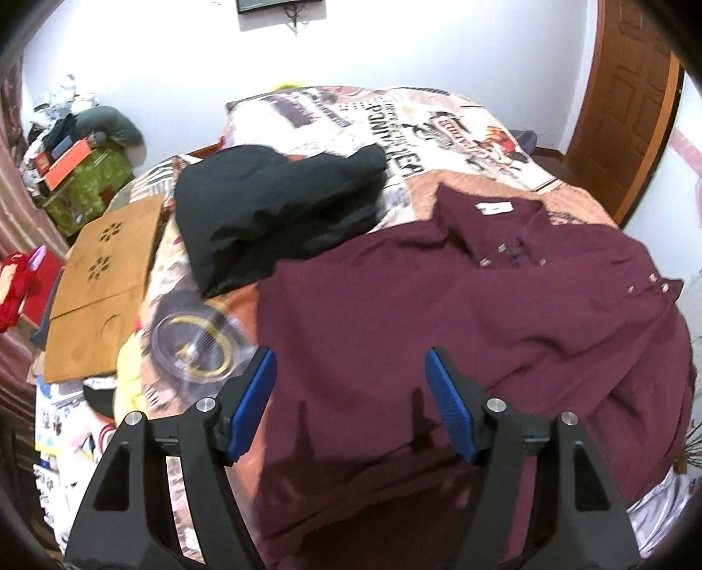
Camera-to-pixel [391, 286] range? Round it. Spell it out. twenty-four centimetres
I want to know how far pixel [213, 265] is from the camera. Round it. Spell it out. twenty-five centimetres
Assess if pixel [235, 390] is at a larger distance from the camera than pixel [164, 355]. no
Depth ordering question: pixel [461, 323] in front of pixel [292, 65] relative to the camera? yes
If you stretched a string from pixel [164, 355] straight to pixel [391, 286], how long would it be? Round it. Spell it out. twenty-four centimetres
